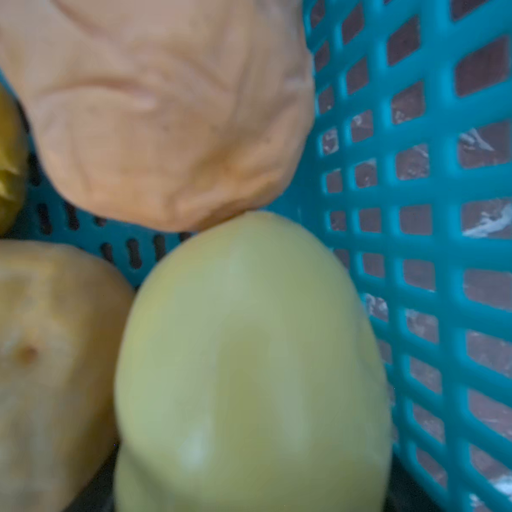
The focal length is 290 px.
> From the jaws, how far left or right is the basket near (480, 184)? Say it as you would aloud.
Five centimetres to the right
